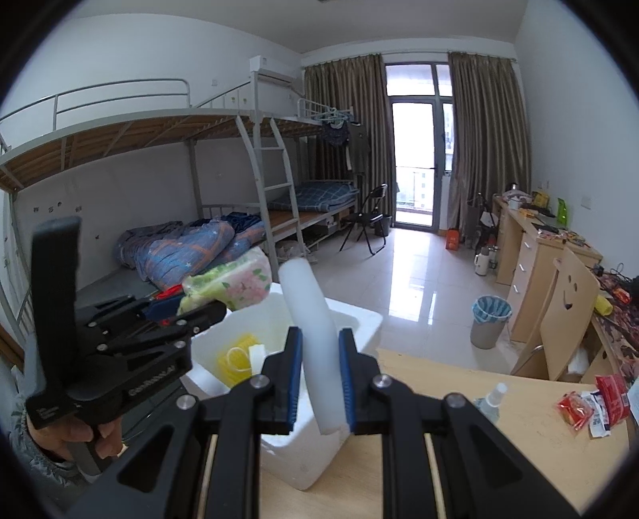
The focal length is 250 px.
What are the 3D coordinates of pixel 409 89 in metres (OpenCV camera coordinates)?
(1.280, -2.596, 2.599)

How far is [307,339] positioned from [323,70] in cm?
416.0

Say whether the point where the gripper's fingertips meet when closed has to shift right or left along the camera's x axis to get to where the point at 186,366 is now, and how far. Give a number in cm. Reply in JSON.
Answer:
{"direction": "left", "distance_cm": 8.0}

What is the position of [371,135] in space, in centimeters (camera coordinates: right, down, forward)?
(73.1, -191.9, 301.8)

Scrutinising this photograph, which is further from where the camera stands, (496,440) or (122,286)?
(122,286)

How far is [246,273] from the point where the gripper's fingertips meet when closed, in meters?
0.088

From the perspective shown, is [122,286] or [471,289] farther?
[471,289]

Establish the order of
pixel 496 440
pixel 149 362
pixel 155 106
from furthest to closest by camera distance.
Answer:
pixel 155 106, pixel 149 362, pixel 496 440

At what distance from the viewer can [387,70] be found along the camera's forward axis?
8.474 ft

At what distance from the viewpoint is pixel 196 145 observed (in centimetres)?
207.5

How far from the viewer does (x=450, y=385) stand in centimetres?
31.9

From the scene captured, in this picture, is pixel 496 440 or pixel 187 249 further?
pixel 187 249

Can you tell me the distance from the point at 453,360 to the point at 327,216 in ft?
6.774

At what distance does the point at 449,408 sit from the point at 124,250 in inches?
82.87

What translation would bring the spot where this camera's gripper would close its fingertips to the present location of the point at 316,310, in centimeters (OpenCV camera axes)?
(-0.3, -1.6, 0.4)

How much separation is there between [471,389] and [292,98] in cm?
402.5

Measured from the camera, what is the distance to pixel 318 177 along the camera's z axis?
145.38 inches

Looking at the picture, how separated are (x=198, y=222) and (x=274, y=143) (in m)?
1.693

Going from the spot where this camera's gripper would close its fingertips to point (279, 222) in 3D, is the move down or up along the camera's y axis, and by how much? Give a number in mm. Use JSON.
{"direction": "up", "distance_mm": 475}

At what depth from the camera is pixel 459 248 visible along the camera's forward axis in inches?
106.06

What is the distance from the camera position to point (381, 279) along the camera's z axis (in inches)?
84.94

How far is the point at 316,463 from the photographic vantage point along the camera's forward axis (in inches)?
7.55

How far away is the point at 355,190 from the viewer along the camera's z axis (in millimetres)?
3259

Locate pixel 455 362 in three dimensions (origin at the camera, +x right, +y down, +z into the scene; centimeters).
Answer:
(79.2, 52.9, 119.7)

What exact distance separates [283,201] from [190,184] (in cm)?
126.9

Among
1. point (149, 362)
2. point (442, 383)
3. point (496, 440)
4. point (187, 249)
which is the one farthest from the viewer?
point (187, 249)

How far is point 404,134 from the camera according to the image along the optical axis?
2.955 m
